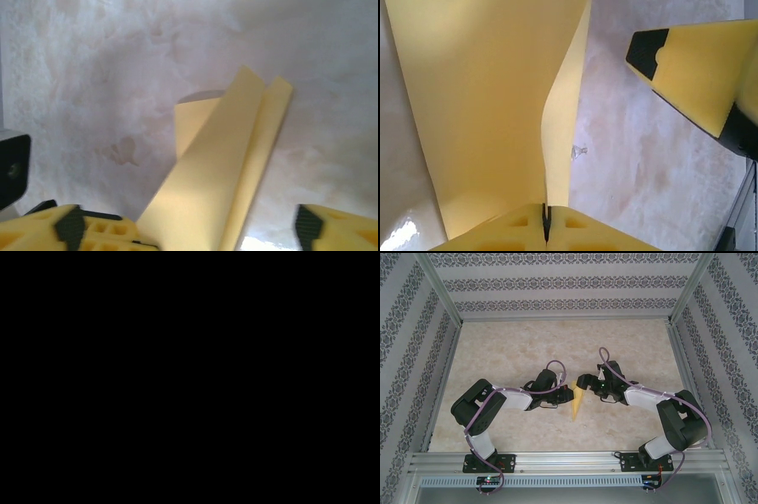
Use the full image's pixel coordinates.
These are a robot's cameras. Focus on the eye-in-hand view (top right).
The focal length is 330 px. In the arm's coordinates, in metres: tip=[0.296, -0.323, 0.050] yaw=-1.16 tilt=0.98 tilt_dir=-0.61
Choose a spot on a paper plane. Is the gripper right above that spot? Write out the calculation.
Paper plane: pixel (482, 49)
Going straight down, the gripper lands at: (475, 202)
Error right in the picture ≈ 0.001 m
Error up in the picture ≈ 0.053 m
Picture right, in the arm's axes = (cos(yaw), sin(yaw)) = (cos(-1.16), sin(-1.16)) = (0.399, -0.917)
Picture up, in the arm's axes = (-sin(yaw), cos(yaw)) = (0.917, 0.399)
Move = error right × picture right + error up × picture up = 0.001 × (0.399, -0.917) + 0.053 × (0.917, 0.399) = (0.049, 0.020) m
New position = tip + move = (0.296, -0.323) + (0.049, 0.020) = (0.345, -0.303) m
Length of the move = √(0.049² + 0.020²) = 0.053 m
Lined up (within 0.02 m)? 0.053 ≥ 0.02, so no
